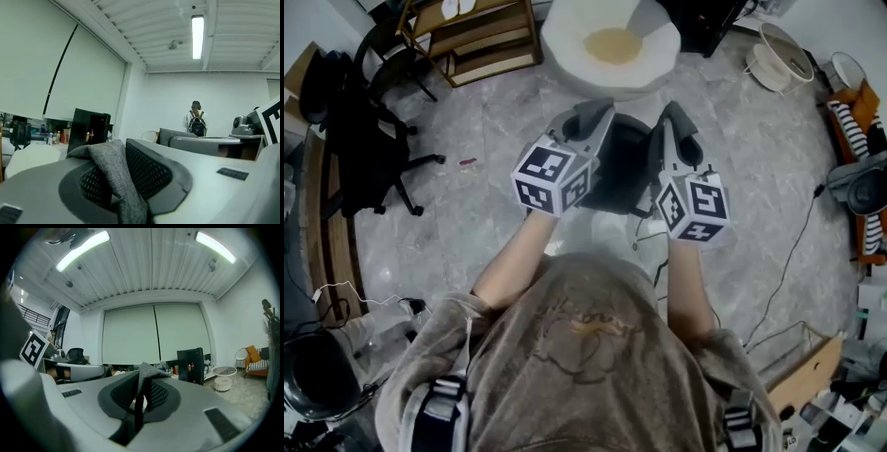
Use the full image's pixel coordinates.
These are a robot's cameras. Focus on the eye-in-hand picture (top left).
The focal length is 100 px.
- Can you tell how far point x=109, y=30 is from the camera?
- roughly 163.3 cm
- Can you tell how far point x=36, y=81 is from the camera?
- roughly 96.2 cm
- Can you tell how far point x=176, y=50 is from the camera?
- roughly 239.3 cm
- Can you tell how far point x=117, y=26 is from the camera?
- roughly 173.4 cm
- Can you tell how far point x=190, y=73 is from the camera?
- roughly 313.4 cm
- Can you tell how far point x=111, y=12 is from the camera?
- roughly 137.9 cm
